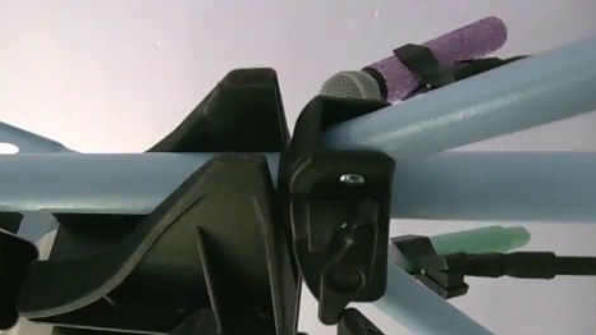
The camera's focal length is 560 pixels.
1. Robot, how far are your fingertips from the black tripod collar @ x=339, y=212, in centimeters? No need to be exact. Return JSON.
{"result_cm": 3}
